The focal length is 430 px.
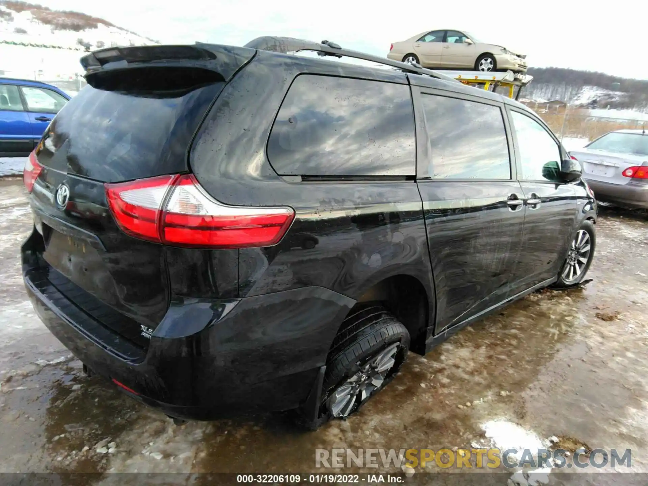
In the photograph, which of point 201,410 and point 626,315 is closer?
point 201,410

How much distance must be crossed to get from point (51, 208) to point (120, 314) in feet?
2.06

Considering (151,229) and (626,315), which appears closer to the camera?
(151,229)

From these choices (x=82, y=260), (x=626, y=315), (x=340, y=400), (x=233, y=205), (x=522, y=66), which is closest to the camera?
(x=233, y=205)

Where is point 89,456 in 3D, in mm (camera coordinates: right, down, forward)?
(-1107, 1008, 2008)

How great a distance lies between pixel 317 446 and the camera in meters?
2.16

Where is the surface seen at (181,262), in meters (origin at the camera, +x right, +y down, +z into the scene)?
(-0.51, 0.07, 1.53)

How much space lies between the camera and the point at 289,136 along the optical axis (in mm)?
1733

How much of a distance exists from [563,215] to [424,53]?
9094 mm

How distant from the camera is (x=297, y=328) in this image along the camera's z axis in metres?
1.73

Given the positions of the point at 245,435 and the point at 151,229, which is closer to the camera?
the point at 151,229

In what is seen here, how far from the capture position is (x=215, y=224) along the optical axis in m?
1.50

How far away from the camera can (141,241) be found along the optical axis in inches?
62.1

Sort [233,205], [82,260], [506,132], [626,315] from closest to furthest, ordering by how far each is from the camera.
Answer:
1. [233,205]
2. [82,260]
3. [506,132]
4. [626,315]

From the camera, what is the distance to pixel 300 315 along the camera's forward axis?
1723 mm

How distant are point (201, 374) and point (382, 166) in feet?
4.11

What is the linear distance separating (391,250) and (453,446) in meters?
1.12

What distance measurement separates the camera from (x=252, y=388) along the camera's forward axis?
1724 millimetres

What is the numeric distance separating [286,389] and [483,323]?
2347 mm

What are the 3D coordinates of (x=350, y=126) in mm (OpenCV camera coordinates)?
(125, -542, 1975)

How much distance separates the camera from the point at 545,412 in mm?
2553

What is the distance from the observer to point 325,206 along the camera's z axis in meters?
1.75

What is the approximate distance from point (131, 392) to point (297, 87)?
1.42m
